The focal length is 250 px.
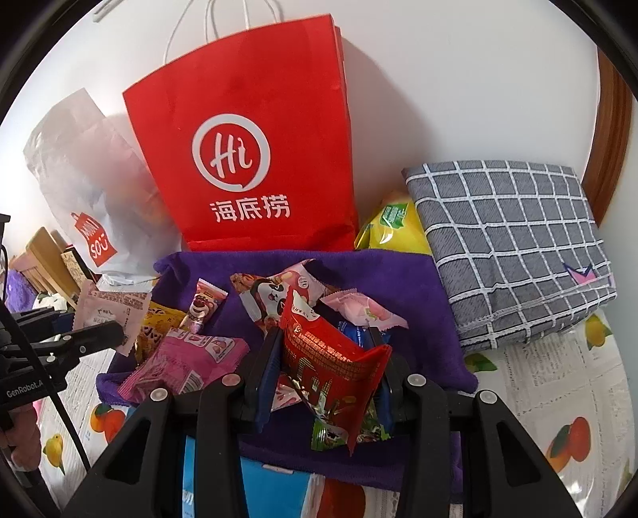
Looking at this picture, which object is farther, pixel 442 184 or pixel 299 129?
pixel 442 184

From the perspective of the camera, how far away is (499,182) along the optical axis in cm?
24.8

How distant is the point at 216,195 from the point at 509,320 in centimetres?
32.0

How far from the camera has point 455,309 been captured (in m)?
0.197

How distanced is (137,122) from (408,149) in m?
0.333

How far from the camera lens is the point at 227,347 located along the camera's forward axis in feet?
0.657

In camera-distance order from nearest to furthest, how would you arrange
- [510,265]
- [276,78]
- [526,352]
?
[276,78], [526,352], [510,265]

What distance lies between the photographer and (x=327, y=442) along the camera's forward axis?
14.8cm

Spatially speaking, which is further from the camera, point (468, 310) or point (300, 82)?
point (468, 310)

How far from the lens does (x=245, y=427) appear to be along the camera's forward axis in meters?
0.061

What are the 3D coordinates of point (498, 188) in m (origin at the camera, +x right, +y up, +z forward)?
(0.225, 0.106, 0.247)

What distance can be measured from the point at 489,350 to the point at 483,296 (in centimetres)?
5.5

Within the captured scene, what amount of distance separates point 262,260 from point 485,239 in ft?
0.838

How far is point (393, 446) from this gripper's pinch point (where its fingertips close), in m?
0.103

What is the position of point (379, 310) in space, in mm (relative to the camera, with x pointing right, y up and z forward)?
(46, -33, 201)

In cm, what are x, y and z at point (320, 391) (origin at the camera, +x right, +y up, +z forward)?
(-0.1, -4.6, 8.6)

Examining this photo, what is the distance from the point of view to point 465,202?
251mm

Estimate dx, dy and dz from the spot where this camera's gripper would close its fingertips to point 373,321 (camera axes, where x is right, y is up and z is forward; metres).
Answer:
(0.039, -0.006, 0.070)

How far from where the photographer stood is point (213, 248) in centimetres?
29.6

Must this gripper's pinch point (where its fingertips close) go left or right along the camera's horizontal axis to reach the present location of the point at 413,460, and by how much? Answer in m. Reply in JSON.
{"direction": "right", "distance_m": 0.020}

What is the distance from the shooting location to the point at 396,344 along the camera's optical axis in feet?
0.675

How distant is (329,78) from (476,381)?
262mm

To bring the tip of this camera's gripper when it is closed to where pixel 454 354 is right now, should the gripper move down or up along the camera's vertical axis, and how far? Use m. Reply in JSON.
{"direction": "down", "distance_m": 0.029}

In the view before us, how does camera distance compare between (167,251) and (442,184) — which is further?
(167,251)

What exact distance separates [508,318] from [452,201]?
0.491ft

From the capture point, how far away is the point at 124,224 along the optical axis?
0.795ft

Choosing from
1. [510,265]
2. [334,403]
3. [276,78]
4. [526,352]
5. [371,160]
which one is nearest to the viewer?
[334,403]
